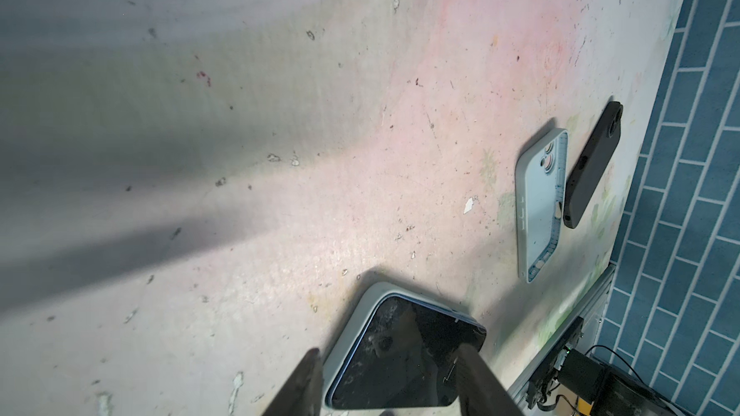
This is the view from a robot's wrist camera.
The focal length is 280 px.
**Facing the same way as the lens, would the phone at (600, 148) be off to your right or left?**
right

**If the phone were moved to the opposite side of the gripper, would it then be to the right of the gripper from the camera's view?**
no

